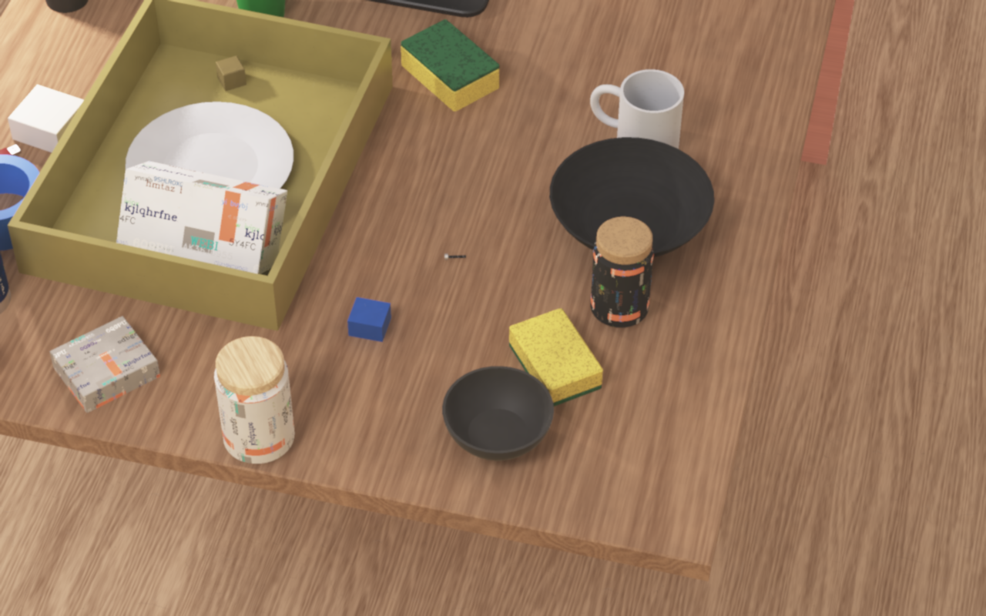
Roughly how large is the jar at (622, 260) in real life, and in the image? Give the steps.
True span ≈ 12.2 cm
Edge pixels: (617, 326), (626, 217)
Span in the image = √((626 − 617)² + (326 − 217)²) = 109 px
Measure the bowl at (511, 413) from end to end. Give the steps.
True span ≈ 11.3 cm
Edge pixels: (442, 413), (553, 413)
Span in the image = 553 − 442 = 111 px
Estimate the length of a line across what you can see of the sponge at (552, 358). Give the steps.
True span ≈ 6.8 cm
Edge pixels: (531, 373), (583, 339)
Span in the image = √((583 − 531)² + (373 − 339)²) = 62 px
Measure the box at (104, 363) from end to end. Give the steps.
True span ≈ 9.1 cm
Edge pixels: (65, 383), (144, 344)
Span in the image = √((144 − 65)² + (383 − 344)²) = 88 px
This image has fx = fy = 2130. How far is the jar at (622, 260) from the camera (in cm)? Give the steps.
Depth = focal length × true span / span in the image = 2130 × 12.2 / 109 = 238.4 cm
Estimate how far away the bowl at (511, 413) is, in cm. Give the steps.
Depth = focal length × true span / span in the image = 2130 × 11.3 / 111 = 216.8 cm
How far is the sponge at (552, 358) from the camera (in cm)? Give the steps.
Depth = focal length × true span / span in the image = 2130 × 6.8 / 62 = 233.6 cm
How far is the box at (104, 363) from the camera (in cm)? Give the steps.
Depth = focal length × true span / span in the image = 2130 × 9.1 / 88 = 220.3 cm
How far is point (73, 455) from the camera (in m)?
3.183
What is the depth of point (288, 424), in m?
2.135
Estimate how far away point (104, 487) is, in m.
3.144
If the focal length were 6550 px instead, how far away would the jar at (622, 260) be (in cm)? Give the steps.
Depth = focal length × true span / span in the image = 6550 × 12.2 / 109 = 733.1 cm
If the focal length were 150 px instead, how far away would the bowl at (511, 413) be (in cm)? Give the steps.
Depth = focal length × true span / span in the image = 150 × 11.3 / 111 = 15.3 cm
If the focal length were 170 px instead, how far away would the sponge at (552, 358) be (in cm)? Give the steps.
Depth = focal length × true span / span in the image = 170 × 6.8 / 62 = 18.6 cm
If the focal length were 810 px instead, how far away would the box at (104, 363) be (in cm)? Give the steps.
Depth = focal length × true span / span in the image = 810 × 9.1 / 88 = 83.8 cm
